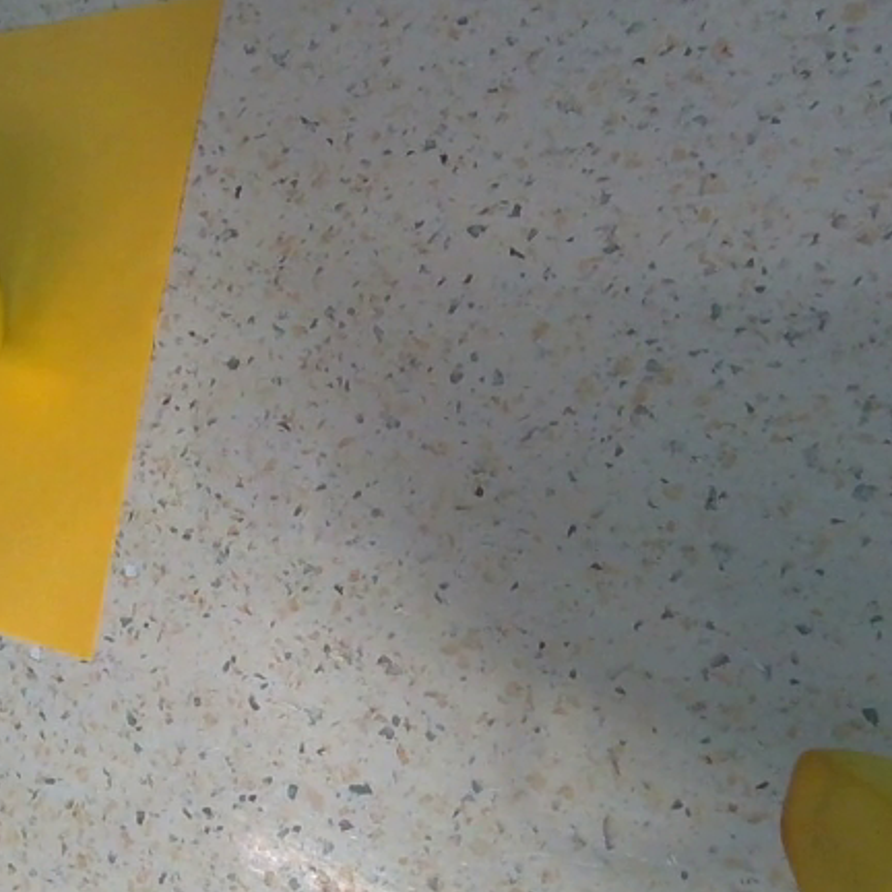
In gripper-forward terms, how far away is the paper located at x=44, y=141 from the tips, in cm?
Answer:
It's 21.2 cm.
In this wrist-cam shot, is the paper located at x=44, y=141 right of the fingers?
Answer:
No.
